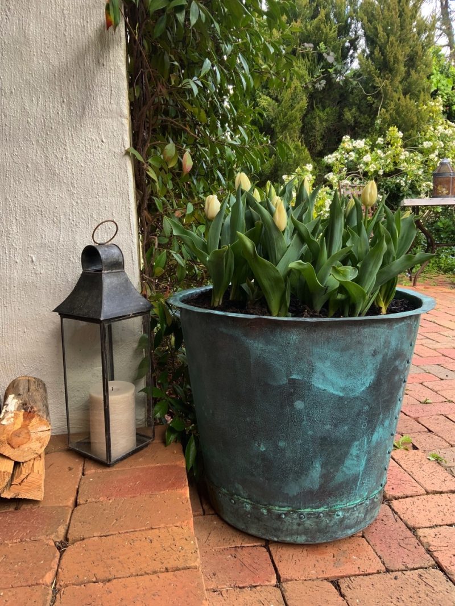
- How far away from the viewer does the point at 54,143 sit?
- I'd say 1.54 m.
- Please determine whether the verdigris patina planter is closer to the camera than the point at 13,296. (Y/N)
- Y
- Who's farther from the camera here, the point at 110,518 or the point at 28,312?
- It would be the point at 28,312.
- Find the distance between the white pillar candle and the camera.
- 1.53 m from the camera.
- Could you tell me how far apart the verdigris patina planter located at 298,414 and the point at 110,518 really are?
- About 0.42 m apart.
